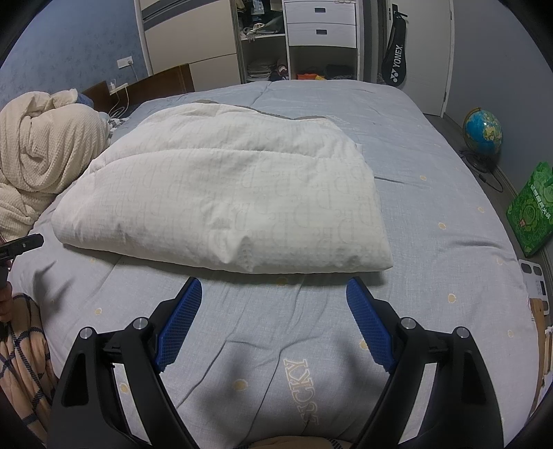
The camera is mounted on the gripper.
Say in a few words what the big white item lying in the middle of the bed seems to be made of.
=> soft padded fabric
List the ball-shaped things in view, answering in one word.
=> globe
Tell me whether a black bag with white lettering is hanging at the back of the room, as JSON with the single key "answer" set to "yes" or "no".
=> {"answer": "yes"}
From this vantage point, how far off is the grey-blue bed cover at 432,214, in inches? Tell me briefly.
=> Somewhere near 9.4 inches.
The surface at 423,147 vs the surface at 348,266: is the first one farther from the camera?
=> Yes.
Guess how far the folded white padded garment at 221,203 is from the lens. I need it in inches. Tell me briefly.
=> About 7.4 inches from the camera.
